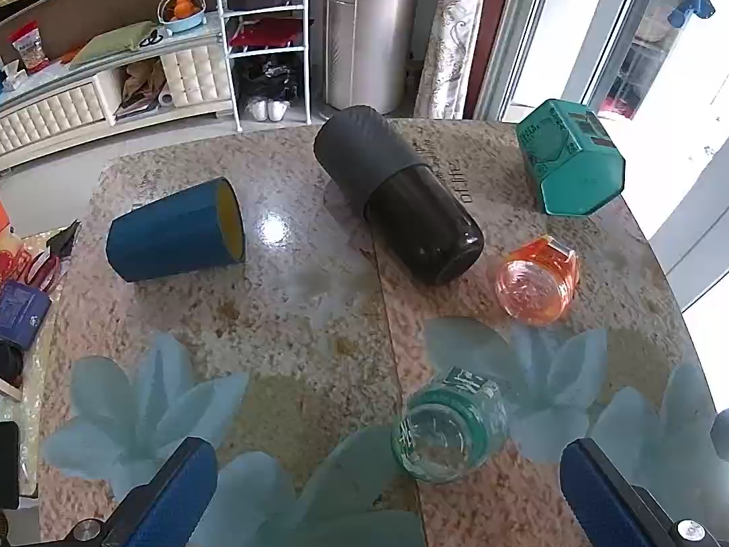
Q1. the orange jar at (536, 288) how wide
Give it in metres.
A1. 0.065 m

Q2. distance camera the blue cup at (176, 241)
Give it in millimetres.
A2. 293 mm

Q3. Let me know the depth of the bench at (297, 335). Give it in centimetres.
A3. 32.7 cm

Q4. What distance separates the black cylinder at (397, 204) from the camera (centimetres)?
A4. 31.9 cm

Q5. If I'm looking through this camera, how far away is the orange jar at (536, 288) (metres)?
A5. 0.312 m

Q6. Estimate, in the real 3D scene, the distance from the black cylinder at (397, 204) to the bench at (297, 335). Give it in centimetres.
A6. 13.3 cm

